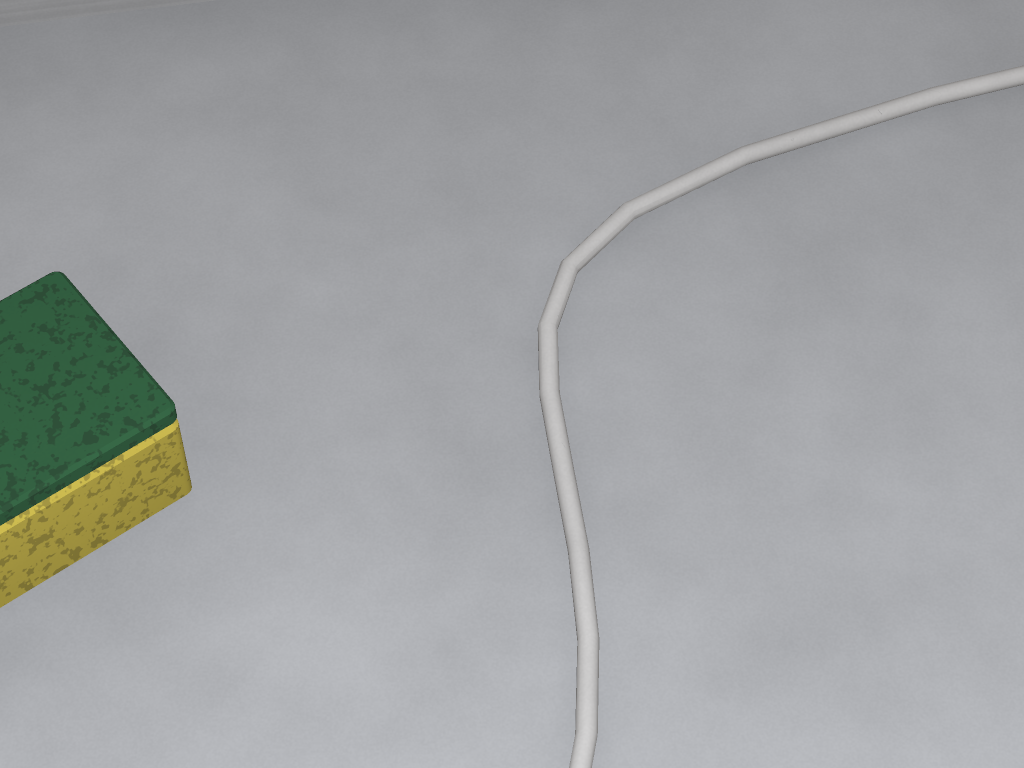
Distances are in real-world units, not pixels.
How much is the distance from the point at (x=58, y=479) to the point at (x=126, y=368)?
34 mm
The point at (x=898, y=35) is how far from the camera?
716 mm
how far away is the point at (x=28, y=549) from the point at (x=683, y=579)
158 mm
Is the point at (x=126, y=368) in front of the point at (x=758, y=86), as seen from the camera? Yes or no?
yes
What is the depth value of the point at (x=897, y=309)?
656 mm
